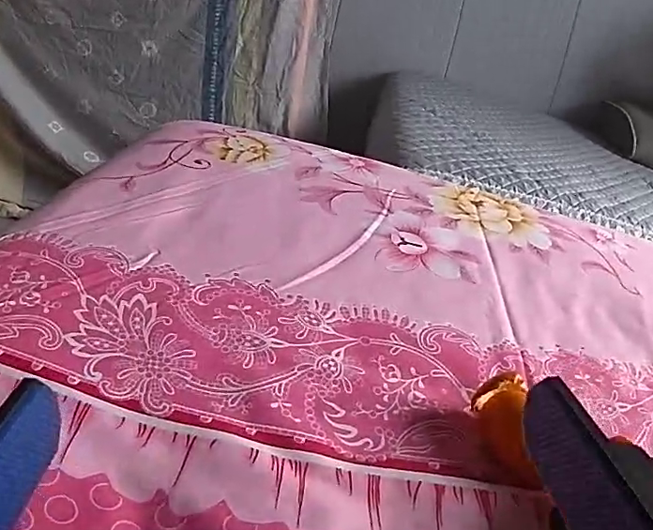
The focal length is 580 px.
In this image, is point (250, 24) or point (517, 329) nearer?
point (517, 329)

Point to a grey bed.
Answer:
(577, 172)

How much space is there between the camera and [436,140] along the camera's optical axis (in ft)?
3.944

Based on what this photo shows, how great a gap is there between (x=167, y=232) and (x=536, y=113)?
1751mm

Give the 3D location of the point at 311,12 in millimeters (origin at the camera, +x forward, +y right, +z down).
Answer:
(1334, -31, -623)

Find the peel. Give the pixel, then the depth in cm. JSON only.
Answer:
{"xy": [502, 416], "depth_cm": 29.5}

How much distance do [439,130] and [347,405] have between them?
106.8cm

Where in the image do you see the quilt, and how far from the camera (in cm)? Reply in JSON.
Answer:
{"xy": [249, 284], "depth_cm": 38.0}

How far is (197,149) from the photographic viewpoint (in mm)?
566

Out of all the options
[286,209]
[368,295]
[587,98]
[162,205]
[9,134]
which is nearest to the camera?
[368,295]

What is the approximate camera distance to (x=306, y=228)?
0.467 meters

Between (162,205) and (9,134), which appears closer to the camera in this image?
(162,205)

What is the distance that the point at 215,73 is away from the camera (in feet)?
4.453

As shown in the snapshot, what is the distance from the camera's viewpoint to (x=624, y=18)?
1.696m

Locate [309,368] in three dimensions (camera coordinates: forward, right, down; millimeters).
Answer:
(328, -10, 59)

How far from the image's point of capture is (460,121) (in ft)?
4.634

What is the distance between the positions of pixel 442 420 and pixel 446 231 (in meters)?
0.241

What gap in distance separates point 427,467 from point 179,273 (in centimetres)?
20.1

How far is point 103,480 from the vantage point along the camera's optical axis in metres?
0.228

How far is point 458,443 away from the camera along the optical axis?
0.301m
